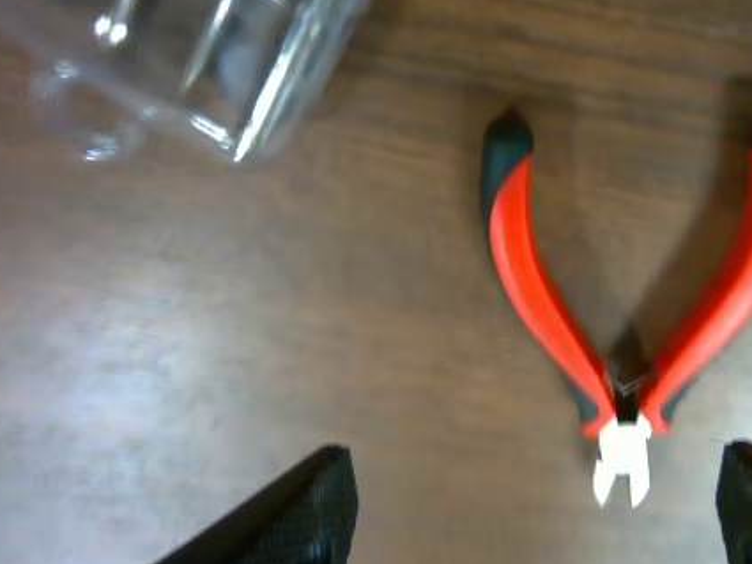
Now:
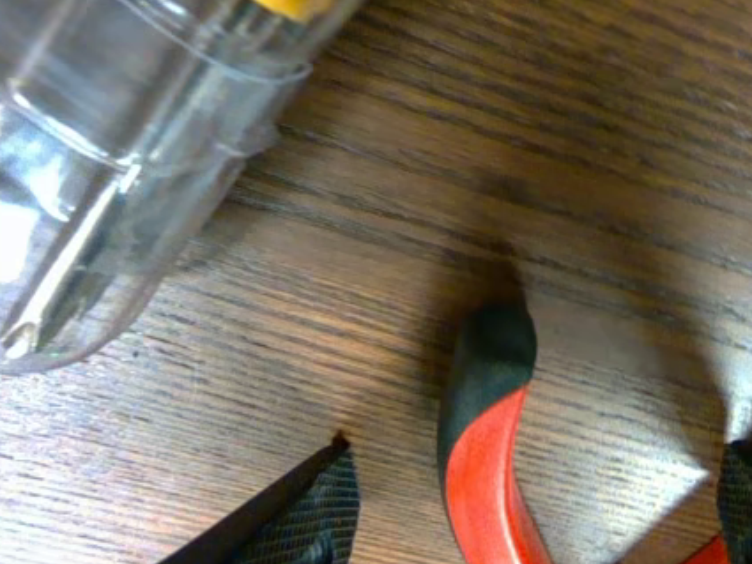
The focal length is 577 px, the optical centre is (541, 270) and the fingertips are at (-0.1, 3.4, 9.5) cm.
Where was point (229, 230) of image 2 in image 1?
[342, 88]
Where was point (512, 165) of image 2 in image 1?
[516, 17]
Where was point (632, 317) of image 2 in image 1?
[609, 118]
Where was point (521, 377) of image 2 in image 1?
[523, 150]
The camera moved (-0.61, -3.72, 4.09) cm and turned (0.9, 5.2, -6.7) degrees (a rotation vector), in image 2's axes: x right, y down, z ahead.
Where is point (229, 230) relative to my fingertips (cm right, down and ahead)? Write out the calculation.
Same point in image 1: (342, 88)
Lens distortion: small
Without the rotation = (342, 88) rotated by (-0.9, -5.2, 6.7) degrees = (306, 66)
Disparity in y = 66 - 230 = -164 px
Pixels from centre = 66 - 270 = -204 px
Depth = (focal length * move down - pixels from centre * move ahead) / disparity = (577 * (-3.72) - (-204) * 4.09) / (-164) = (-2146.44 - (-834.36)) / (-164) = -1312.08 / (-164) = 8.0 cm
Right of the camera = (x - centre x) * depth / focal length = (229 - 541) * 8.0 / 577 = -4.3 cm
Down from the camera = (y - centre y) * depth / focal length = (230 - 270) * 8.0 / 577 = -0.6 cm
Offset = (right, down, depth) - fingertips = (-4.3, -0.6, 8.0) - (-0.1, 3.4, 9.5) = (-4.2, -4.0, -1.5) cm
Between the fingers? no
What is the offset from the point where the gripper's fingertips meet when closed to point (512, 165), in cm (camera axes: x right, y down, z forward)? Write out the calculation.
Same point in image 1: (516, 17)
Lens distortion: small
Without the rotation = (516, 17) rotated by (-0.9, -5.2, 6.7) degrees = (493, 22)
Disparity in y = 22 - 165 = -143 px
Pixels from centre = 22 - 270 = -248 px
Depth = (focal length * move down - pixels from centre * move ahead) / disparity = (577 * (-3.72) - (-248) * 4.09) / (-143) = (-2146.44 - (-1014.32)) / (-143) = -1132.12 / (-143) = 7.9 cm
Right of the camera = (x - centre x) * depth / focal length = (512 - 541) * 7.9 / 577 = -0.4 cm
Down from the camera = (y - centre y) * depth / focal length = (165 - 270) * 7.9 / 577 = -1.4 cm
Offset = (right, down, depth) - fingertips = (-0.4, -1.4, 7.9) - (-0.1, 3.4, 9.5) = (-0.3, -4.8, -1.6) cm
Between the fingers? no
